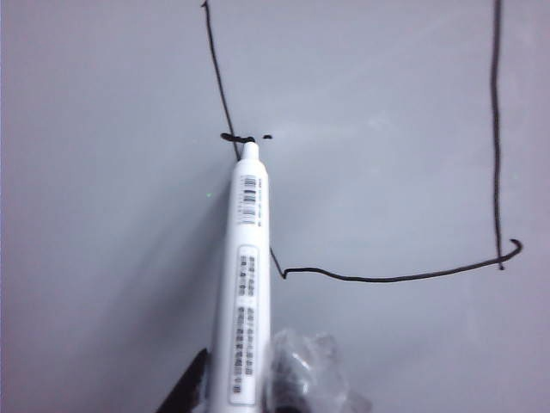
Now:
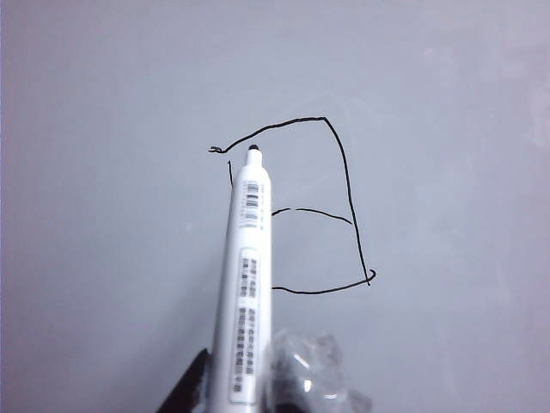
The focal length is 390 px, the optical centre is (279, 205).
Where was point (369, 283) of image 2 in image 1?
[502, 265]
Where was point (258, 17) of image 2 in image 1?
out of view
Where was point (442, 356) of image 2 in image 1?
out of view
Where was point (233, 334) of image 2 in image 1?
moved
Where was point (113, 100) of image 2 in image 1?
out of view
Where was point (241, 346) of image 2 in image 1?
moved
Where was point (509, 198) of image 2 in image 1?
out of view
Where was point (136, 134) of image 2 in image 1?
out of view
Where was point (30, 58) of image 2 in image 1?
out of view
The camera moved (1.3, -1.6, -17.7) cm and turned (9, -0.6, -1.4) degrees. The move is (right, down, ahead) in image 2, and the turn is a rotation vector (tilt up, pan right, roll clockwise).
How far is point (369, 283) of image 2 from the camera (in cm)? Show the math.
Same point in image 1: (502, 265)
Lens distortion: small
Without the rotation = (502, 265) rotated by (-9, 0.6, 1.4) degrees = (514, 336)
Shift in x = 514 - 369 = 145 px
Pixels from centre = 514 - 279 = 235 px
Depth = (focal length · move right - pixels from centre · move ahead) / shift = (390 · 1.3 - 235 · (-17.7)) / 145 = (507 - (-4159.5)) / 145 = 4666.5 / 145 = 32.2 cm
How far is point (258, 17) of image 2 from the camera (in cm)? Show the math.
Same point in image 1: out of view, so can't triangulate
Estimated depth ≈ 28.1 cm
